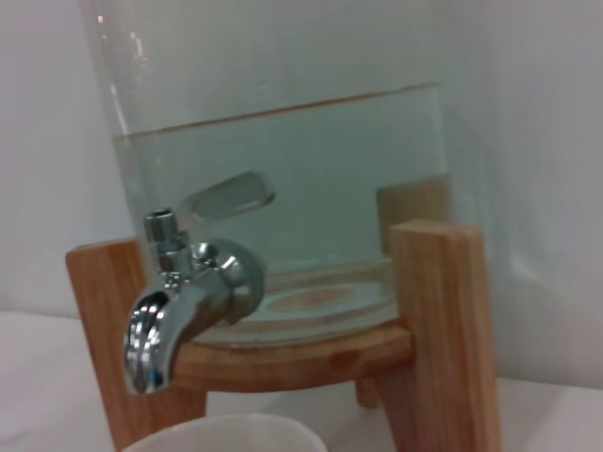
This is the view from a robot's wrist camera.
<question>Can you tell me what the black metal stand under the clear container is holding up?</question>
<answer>The stand is wooden, not black metal, and it holds up a clear container of liquid.</answer>
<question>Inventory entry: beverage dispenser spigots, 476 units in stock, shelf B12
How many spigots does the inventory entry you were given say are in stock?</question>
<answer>476 units</answer>
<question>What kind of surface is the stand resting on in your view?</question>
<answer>A plain white surface</answer>
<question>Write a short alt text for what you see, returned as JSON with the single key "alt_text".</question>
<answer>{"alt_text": "A clear drink dispenser with a shiny spigot on a wooden stand, above the rim of a white container"}</answer>
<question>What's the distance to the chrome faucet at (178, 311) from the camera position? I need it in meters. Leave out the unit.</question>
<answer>0.189</answer>
